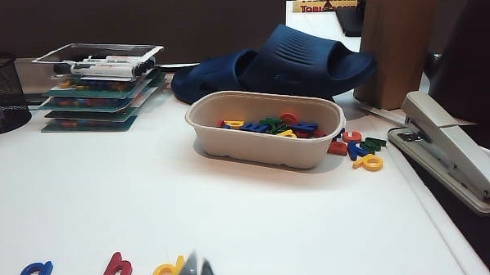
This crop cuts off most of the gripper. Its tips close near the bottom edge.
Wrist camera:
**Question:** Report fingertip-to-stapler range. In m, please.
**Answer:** about 0.387 m

